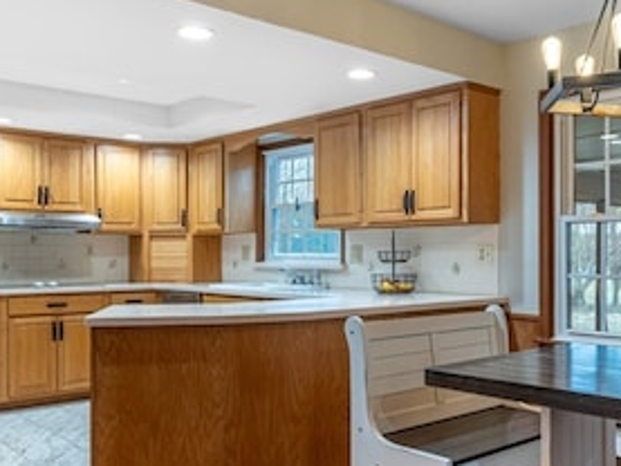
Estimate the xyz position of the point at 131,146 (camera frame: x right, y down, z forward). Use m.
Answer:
(-1.55, -0.75, 6.31)

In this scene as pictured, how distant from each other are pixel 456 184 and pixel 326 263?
158cm

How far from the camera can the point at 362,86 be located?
411 centimetres

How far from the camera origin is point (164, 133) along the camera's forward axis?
5.94m

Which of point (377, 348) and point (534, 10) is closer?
point (377, 348)

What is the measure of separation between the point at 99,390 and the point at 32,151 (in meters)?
3.44

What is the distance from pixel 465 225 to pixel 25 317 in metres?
3.36

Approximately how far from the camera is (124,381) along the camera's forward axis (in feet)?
9.77

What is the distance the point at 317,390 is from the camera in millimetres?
3220

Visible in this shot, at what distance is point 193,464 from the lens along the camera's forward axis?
3006 mm

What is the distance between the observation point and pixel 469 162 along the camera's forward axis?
3924 mm

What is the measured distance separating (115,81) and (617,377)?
3.79m

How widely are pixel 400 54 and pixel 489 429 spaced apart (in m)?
1.92

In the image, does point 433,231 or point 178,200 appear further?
point 178,200

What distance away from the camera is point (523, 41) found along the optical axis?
4.02m

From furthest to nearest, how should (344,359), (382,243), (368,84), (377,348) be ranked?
(382,243), (368,84), (344,359), (377,348)

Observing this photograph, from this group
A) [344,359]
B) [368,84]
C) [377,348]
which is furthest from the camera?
[368,84]

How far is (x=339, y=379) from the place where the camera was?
130 inches

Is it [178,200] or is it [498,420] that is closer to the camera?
[498,420]

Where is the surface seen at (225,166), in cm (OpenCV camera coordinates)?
(-70, -56, 603)

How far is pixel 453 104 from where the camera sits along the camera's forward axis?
13.1 feet

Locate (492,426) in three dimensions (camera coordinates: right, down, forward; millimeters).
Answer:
(769, 816, 2775)

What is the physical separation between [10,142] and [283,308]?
3498mm
